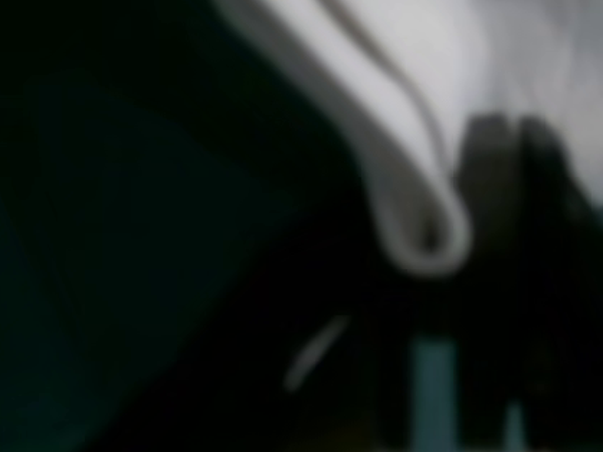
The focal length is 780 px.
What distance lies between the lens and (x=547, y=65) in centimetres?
12.8

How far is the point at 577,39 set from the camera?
0.422 feet

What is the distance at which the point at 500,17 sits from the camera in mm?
127

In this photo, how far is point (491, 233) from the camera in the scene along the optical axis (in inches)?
3.64

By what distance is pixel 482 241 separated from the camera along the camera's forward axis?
0.304 feet
